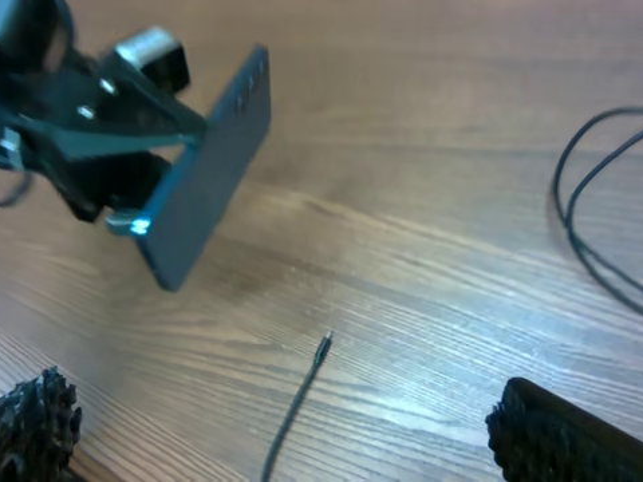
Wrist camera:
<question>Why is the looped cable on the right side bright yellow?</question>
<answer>The looped cable on the right isn't yellow; it is black.</answer>
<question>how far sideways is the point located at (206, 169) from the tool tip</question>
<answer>Left by 49 millimetres.</answer>
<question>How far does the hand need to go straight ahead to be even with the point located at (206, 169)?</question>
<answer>Around 171 millimetres.</answer>
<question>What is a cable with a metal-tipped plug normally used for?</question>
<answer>It is normally used to connect devices so they can carry power or signals.</answer>
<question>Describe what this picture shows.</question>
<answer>A wooden surface with thin black cables on it is seen from above, with a dark mechanical device holding a flat plate at the upper left and rough black gripper tips at the bottom corners.</answer>
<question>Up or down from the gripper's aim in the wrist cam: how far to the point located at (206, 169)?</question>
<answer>Up by 4 millimetres.</answer>
